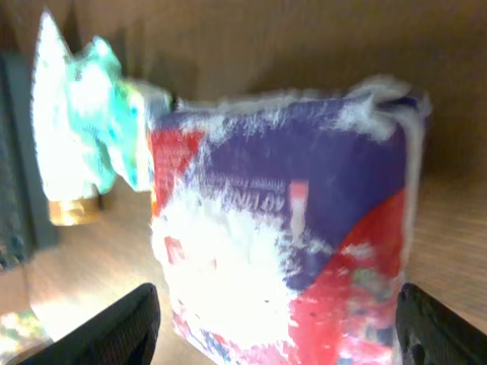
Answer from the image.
(1) Looking down the gripper's axis, how far ahead of the tips is the gold cap at [71, 212]? Give it in centimetres. Reply in plain English.
Solution: 22.9 centimeters along the approach axis.
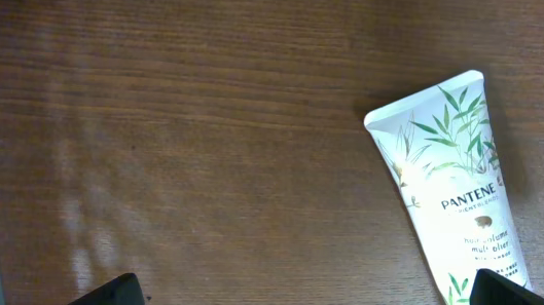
(2) Looking down the gripper's axis, how far ahead of the tips is the tube at [430, 129]? Give it in centimetres. Reply in plain English.
Solution: 12.0 centimeters along the approach axis.
